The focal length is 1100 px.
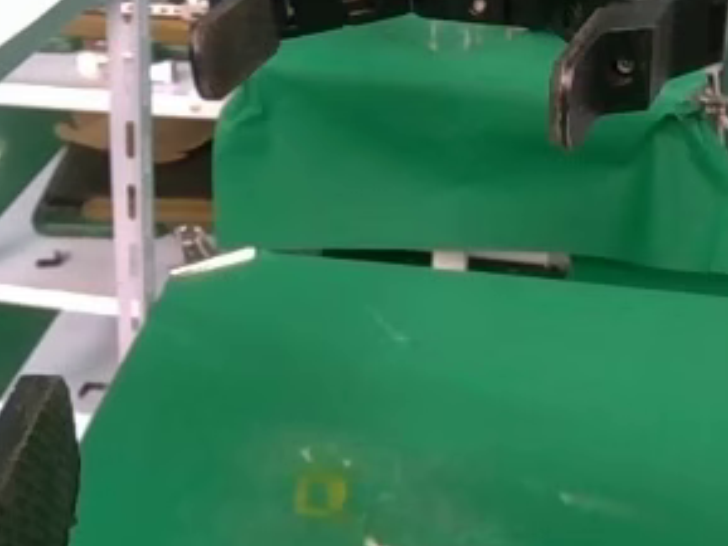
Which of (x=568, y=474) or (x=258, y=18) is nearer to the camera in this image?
(x=258, y=18)

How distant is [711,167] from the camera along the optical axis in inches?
54.94

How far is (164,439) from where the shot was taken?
0.719 meters

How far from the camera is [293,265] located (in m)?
0.921

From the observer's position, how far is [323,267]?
918mm

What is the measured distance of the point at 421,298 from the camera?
886 mm

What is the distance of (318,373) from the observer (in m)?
0.792

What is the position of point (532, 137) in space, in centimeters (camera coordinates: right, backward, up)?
(21.8, -144.0, 17.5)

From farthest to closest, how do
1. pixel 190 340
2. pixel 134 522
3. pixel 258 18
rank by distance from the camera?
pixel 190 340 → pixel 134 522 → pixel 258 18

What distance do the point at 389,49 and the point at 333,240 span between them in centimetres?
26.9

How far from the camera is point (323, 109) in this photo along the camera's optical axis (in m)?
1.425

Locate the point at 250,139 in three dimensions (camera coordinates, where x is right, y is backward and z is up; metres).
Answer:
(-0.148, -1.441, 0.172)

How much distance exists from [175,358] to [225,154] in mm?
687

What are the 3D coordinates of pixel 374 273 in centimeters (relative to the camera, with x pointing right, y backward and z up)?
(0.8, -91.8, -0.1)

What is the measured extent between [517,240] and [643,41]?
1.249 metres

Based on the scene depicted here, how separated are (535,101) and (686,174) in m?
0.215

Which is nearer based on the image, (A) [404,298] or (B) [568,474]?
(B) [568,474]

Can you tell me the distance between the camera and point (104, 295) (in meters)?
1.630

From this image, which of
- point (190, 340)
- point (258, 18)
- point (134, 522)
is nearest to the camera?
point (258, 18)

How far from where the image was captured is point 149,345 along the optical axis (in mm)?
807

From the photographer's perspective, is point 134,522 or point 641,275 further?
point 641,275

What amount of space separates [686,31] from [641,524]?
448mm

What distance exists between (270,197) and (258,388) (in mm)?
739
